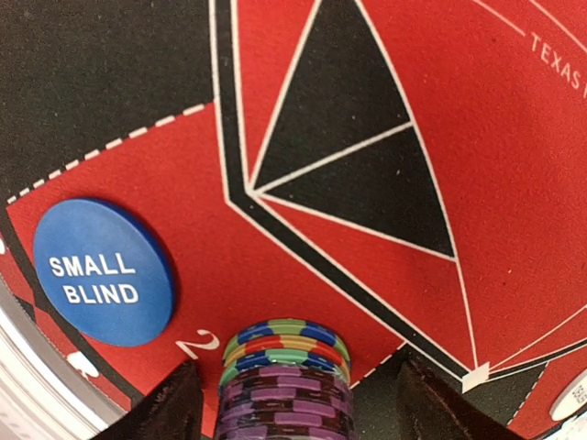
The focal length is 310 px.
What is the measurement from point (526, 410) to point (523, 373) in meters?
0.04

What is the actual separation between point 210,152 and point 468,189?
0.214 feet

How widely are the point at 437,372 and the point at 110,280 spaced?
111 millimetres

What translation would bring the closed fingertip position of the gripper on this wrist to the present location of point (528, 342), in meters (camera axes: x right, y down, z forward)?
(0.092, -0.003, 0.001)

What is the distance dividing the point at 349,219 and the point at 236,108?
37mm

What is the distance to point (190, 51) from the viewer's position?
0.06 meters

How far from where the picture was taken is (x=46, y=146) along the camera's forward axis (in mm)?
66

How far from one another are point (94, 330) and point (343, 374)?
0.08m

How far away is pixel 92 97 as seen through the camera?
0.06m

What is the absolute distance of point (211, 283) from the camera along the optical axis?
3.16 inches

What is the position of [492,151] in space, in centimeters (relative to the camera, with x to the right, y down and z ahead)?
(5.2, -1.8, 7.0)

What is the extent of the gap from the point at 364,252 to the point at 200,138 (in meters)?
0.05

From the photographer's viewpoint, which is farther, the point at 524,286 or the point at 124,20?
the point at 524,286

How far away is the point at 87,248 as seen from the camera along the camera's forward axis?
2.84 inches

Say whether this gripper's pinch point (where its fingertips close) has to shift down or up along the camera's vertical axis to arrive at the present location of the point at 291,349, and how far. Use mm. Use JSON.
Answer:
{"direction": "up", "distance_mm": 18}

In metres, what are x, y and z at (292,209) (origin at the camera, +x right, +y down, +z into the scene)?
(-0.001, -0.002, 0.074)

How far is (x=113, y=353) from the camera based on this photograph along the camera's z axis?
0.294 feet

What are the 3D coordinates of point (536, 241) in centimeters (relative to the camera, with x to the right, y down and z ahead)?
(7.7, 0.7, 7.9)

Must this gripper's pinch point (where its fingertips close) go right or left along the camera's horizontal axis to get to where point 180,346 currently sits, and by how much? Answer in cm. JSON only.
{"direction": "left", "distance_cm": 3.7}

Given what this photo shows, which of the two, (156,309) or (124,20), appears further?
(156,309)

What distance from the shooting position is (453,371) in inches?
3.78

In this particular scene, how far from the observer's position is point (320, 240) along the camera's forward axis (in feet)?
0.25

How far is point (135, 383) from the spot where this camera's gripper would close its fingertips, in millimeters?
61

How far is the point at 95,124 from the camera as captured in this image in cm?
6.5
